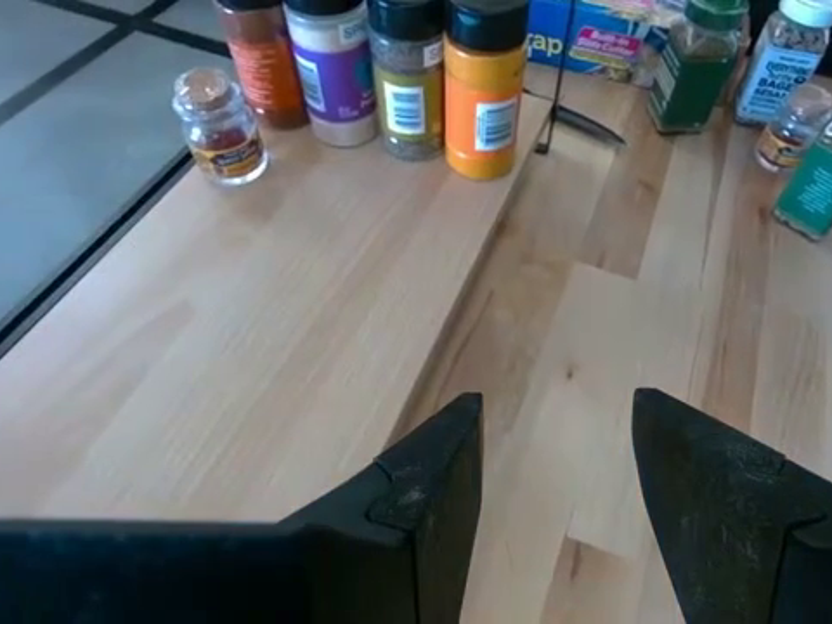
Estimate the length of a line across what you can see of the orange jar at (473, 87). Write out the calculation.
Real span ≈ 4.2 cm
Opposite edges: (445, 86), (520, 91)
Span in pixels = sqrt((520 - 445)^2 + (91 - 86)^2) = 75 px
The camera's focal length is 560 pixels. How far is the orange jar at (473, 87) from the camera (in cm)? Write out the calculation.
Depth = focal length * real span / span in pixels = 560 * 4.2 / 75 = 31.4 cm
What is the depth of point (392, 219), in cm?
34.4
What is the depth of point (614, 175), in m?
0.449
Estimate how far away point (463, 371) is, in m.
0.341
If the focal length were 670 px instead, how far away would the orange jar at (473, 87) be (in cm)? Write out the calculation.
Depth = focal length * real span / span in pixels = 670 * 4.2 / 75 = 37.5 cm
